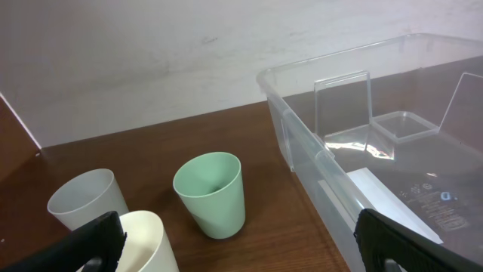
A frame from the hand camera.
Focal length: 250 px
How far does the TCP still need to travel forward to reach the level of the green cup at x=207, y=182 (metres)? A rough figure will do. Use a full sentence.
The approach depth from the fingertips to the green cup at x=207, y=182 is about 0.19 metres.

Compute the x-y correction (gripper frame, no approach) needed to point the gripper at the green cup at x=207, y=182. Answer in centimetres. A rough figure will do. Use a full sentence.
The alignment correction needed for the green cup at x=207, y=182 in the gripper's frame is 5 centimetres left and 12 centimetres down.

